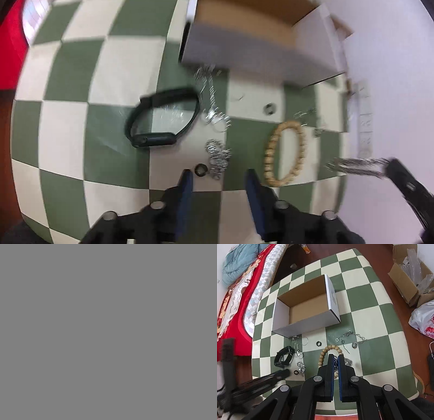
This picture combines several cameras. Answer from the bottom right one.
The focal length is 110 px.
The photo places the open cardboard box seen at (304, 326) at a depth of 27.0 centimeters.
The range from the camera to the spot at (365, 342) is 23.3 centimeters.
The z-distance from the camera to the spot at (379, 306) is 24.2 centimeters.
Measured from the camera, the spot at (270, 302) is 44.9 centimeters away.
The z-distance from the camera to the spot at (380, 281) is 26.3 centimeters.
